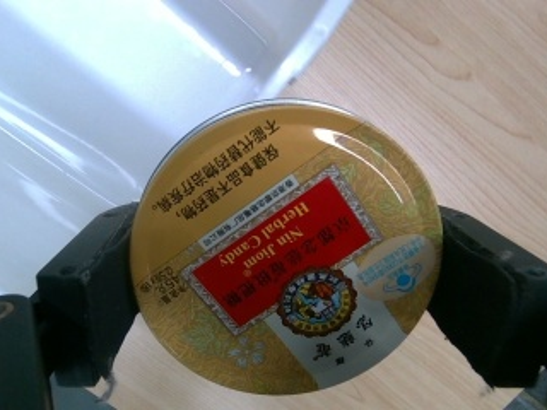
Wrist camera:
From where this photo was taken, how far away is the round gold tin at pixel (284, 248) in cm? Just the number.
7.8
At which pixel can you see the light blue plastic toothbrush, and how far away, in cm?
can't see any light blue plastic toothbrush
